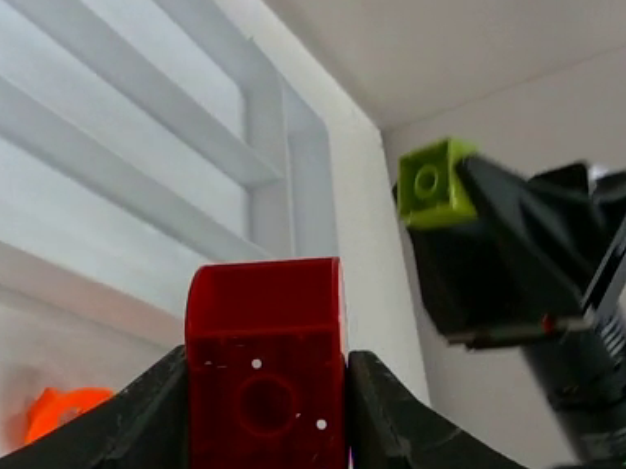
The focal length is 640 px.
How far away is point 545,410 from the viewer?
798 millimetres

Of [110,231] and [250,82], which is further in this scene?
[250,82]

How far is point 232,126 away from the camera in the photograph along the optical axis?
528mm

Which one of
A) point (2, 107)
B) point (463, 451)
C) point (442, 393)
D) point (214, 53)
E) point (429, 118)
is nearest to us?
point (463, 451)

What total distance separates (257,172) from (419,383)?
0.426m

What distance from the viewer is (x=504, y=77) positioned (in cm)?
91.2

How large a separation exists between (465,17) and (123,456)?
30.89 inches

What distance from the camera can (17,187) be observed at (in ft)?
1.023

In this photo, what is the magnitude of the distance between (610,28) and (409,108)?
279 mm

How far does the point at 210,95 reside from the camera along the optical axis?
511 millimetres

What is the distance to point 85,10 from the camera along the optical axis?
0.356 meters

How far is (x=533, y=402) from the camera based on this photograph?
31.73 inches

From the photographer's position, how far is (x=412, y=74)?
2.891 ft

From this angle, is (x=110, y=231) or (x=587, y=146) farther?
(x=587, y=146)

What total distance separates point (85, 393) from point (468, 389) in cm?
66.0

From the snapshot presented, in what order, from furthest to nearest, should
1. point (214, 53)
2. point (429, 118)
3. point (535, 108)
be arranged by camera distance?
point (429, 118), point (535, 108), point (214, 53)

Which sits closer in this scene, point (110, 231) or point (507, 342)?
point (507, 342)

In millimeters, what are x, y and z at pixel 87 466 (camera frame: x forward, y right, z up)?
(76, -28, -29)

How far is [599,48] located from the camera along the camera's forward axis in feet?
2.870

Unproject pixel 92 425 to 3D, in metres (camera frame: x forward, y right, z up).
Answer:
(0.092, -0.033, -0.028)

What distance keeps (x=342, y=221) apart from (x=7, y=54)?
0.434 metres

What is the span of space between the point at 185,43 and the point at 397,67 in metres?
0.423

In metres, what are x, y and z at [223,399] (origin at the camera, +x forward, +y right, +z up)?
(0.128, -0.018, -0.034)
